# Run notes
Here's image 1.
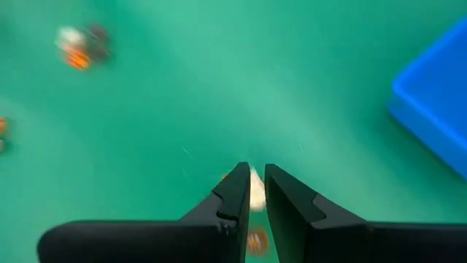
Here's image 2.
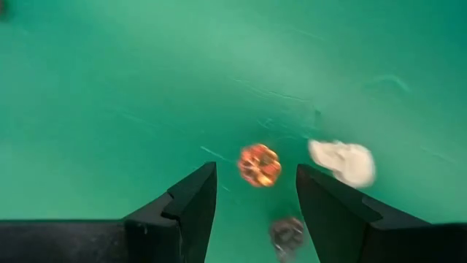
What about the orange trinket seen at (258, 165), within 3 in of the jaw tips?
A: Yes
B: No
A: Yes
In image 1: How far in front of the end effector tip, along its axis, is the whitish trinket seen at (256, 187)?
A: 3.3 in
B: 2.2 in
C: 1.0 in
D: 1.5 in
A: 3.3 in
